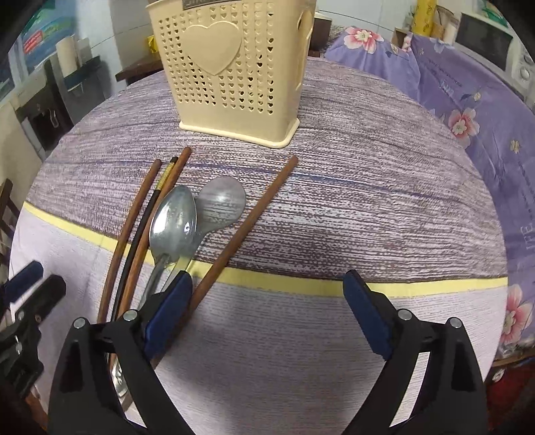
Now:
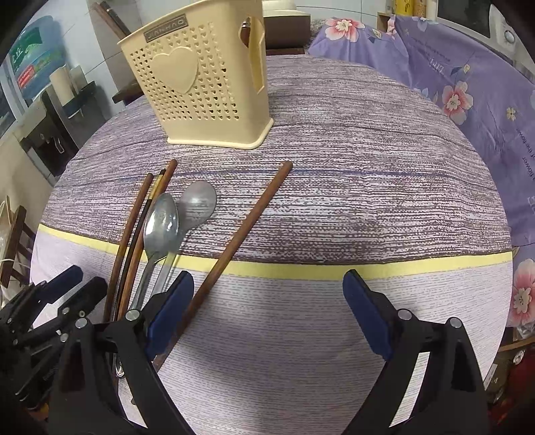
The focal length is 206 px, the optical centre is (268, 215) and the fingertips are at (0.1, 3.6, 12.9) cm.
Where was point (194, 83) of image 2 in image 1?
[230, 65]
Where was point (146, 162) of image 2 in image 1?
[153, 146]
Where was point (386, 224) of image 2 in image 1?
[411, 245]
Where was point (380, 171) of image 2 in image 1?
[405, 191]
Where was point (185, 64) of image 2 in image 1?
[224, 42]
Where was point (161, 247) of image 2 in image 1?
[172, 249]
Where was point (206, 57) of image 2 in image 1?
[253, 38]
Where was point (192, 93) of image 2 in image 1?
[224, 76]
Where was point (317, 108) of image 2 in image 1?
[342, 116]
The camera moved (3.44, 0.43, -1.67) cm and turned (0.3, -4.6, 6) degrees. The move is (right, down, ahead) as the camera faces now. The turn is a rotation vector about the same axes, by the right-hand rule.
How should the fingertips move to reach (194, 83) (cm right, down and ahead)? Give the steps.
Match in image 1: (230, 65)
Lens distortion: too large to triangulate
Depth by eye ≈ 15.0 cm
Right of the camera ≈ -6.7 cm
Down from the camera ≈ -12.1 cm
Offset = (right, down, depth) − fingertips = (-6.7, -12.1, 15.0) − (0.1, 3.6, 12.9) = (-6.8, -15.7, 2.1) cm
Between the fingers? no
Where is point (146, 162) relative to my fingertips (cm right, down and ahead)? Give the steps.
Match in image 1: (153, 146)
Lens distortion: too large to triangulate
Depth by eye ≈ 22.1 cm
Right of the camera ≈ -15.3 cm
Down from the camera ≈ -6.7 cm
Offset = (right, down, depth) − fingertips = (-15.3, -6.7, 22.1) − (0.1, 3.6, 12.9) = (-15.4, -10.3, 9.2) cm
Between the fingers? no
